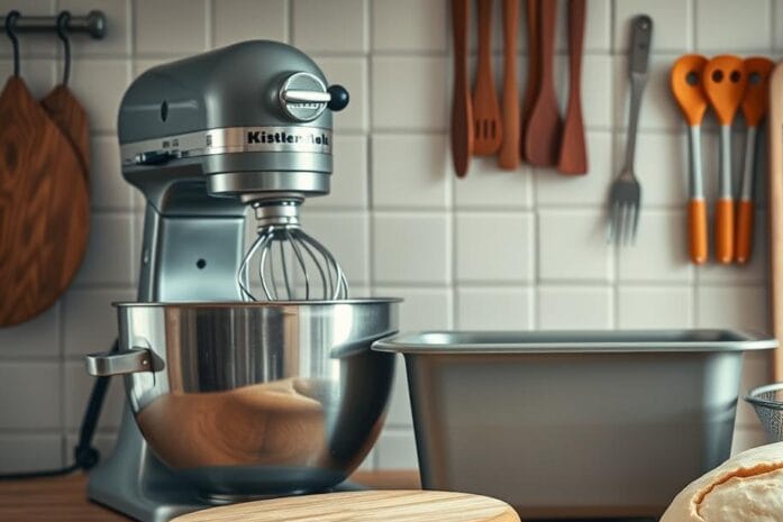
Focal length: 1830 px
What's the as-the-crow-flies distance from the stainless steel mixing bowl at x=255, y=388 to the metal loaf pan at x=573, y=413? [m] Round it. 0.2m
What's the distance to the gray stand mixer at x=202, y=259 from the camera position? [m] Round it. 1.5m
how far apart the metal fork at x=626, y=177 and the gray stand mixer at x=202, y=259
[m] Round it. 0.4m
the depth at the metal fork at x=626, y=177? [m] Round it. 1.6m
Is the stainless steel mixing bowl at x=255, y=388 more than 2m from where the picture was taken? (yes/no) no
